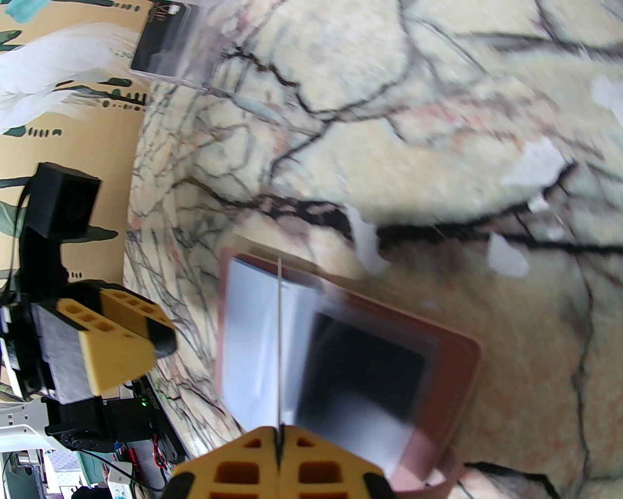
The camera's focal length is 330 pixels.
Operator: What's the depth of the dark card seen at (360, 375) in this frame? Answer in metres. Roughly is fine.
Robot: Roughly 0.11 m
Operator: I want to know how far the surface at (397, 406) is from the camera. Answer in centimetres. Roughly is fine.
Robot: Roughly 10 cm
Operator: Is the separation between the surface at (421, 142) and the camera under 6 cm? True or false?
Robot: False
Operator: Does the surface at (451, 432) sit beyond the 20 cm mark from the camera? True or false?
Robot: False
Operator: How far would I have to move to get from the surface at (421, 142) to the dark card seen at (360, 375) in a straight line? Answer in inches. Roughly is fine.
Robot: Roughly 3 in
